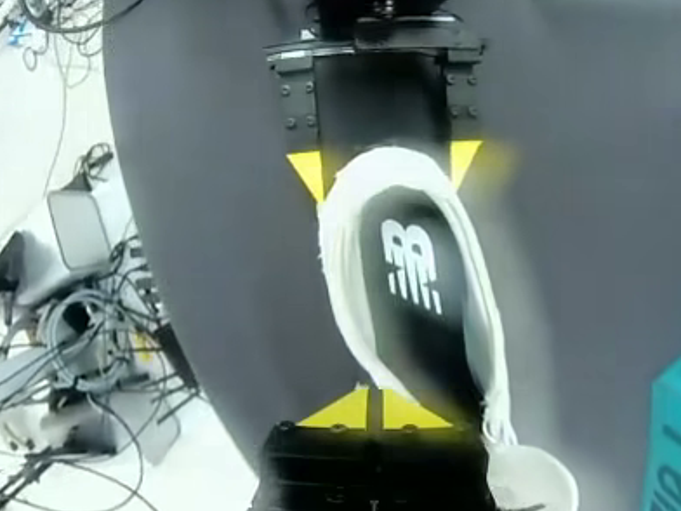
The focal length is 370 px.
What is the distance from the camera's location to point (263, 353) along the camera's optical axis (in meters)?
0.27

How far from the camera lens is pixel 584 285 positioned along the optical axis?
255 mm

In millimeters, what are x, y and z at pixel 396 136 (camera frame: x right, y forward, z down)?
(39, 249, -84)

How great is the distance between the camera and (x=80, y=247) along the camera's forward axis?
2.630ft

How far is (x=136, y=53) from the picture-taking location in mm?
250

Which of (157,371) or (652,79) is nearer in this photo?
(652,79)

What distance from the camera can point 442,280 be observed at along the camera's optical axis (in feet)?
0.68

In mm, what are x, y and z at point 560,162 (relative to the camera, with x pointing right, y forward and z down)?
(171, 245, -74)

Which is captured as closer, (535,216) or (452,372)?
(452,372)

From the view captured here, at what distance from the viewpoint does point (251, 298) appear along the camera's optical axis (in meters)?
0.27

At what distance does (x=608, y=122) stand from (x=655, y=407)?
11.83 inches

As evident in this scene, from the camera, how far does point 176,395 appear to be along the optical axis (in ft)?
3.09

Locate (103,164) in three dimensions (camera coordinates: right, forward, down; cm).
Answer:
(-80.6, 102.2, -29.9)

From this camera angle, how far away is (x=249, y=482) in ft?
3.77

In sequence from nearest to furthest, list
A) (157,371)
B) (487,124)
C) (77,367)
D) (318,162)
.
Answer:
1. (318,162)
2. (487,124)
3. (77,367)
4. (157,371)

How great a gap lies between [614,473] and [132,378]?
3.557 ft

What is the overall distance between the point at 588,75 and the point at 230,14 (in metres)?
0.31

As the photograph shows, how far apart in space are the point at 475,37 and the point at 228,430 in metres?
0.34

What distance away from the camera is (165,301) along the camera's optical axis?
0.883 feet

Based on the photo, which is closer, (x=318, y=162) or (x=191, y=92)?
(x=318, y=162)

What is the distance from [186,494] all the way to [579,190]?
1.61 m

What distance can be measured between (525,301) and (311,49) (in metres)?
0.23

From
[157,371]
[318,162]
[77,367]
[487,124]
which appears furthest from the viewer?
[157,371]
